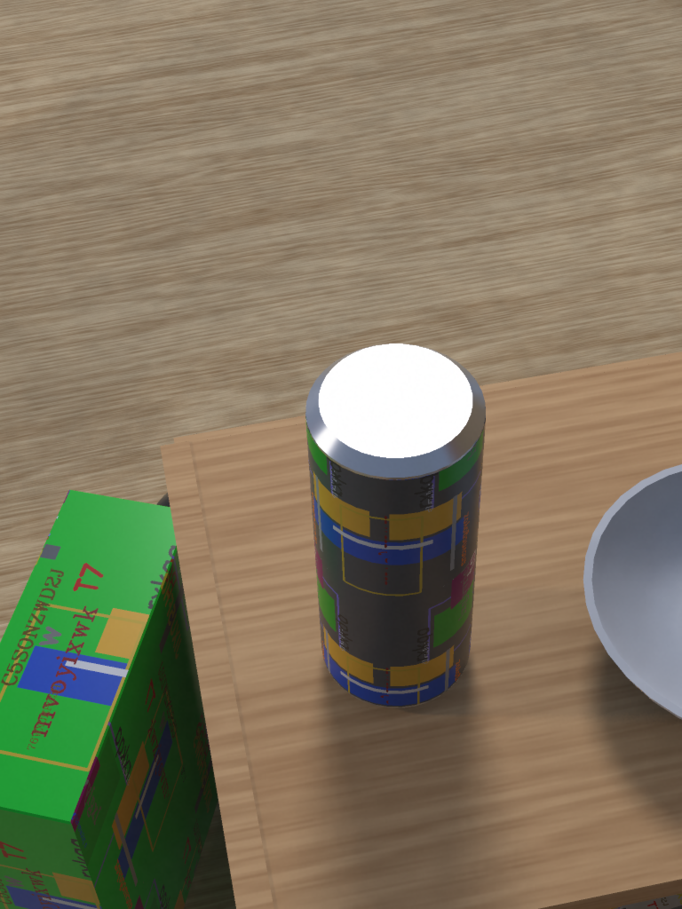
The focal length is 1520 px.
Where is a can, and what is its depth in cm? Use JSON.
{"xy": [395, 519], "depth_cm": 44.4}
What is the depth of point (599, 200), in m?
2.078
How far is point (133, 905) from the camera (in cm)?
69.3
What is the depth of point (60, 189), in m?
2.125
